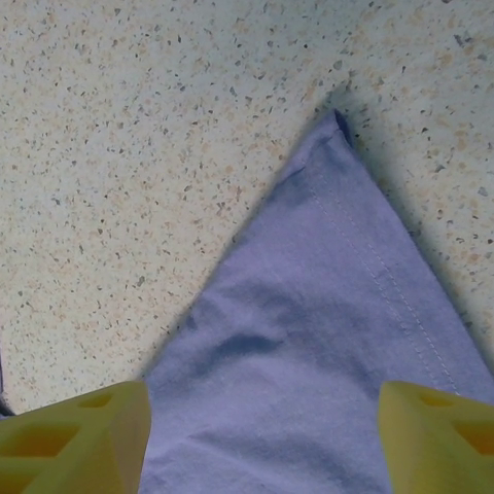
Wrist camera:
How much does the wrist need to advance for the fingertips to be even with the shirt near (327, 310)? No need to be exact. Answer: 0.08 meters
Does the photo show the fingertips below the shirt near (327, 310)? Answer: yes
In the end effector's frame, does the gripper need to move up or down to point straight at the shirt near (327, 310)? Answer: down
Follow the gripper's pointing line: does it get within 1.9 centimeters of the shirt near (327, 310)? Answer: no
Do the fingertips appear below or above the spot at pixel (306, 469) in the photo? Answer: above
